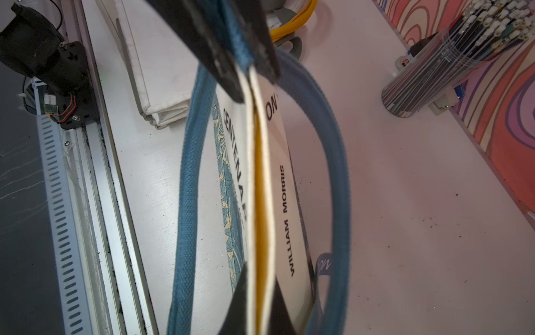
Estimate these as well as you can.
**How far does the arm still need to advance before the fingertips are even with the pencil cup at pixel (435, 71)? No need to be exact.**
About 0.29 metres, forward only.

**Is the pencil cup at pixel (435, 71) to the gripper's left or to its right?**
Confirmed: right.

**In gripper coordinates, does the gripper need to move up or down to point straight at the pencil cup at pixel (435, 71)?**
Move up.

